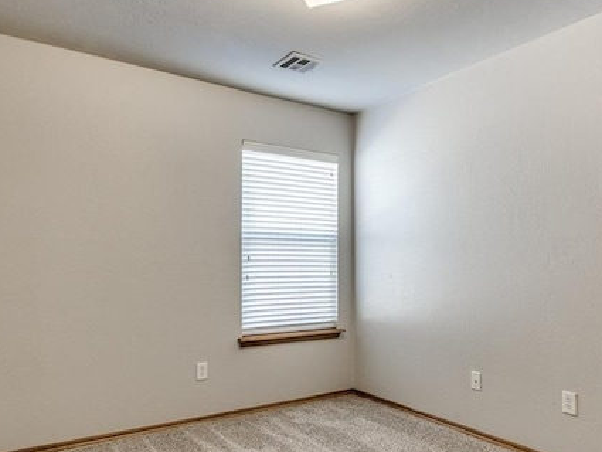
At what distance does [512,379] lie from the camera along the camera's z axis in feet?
9.27

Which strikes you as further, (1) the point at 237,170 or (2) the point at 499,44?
(1) the point at 237,170

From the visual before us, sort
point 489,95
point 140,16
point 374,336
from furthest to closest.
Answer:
point 374,336 > point 489,95 > point 140,16

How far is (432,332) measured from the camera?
3369 millimetres

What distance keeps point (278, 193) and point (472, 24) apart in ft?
5.92

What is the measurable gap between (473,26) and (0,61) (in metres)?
2.64

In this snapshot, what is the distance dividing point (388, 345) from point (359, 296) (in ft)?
1.67

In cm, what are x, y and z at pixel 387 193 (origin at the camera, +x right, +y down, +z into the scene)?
(69, -25, 382)

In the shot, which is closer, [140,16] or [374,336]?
[140,16]

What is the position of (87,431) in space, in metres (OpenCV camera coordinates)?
(-1.31, 1.26, 2.91)

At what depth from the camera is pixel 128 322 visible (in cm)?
308

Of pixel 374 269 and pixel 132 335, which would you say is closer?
pixel 132 335

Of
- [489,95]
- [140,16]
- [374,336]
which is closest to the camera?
[140,16]

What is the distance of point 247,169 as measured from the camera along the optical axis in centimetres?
366

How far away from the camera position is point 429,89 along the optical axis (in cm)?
349

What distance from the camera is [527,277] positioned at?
9.17 ft

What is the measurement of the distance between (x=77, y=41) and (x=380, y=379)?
3.13 meters

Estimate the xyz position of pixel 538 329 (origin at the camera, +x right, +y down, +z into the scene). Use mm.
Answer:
(1376, 600, 2714)

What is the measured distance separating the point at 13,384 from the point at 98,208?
1115mm

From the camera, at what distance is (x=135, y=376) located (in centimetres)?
309

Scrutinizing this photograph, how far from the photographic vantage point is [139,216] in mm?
3173

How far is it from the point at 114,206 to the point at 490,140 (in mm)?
2426

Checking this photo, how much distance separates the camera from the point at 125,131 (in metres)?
3.16
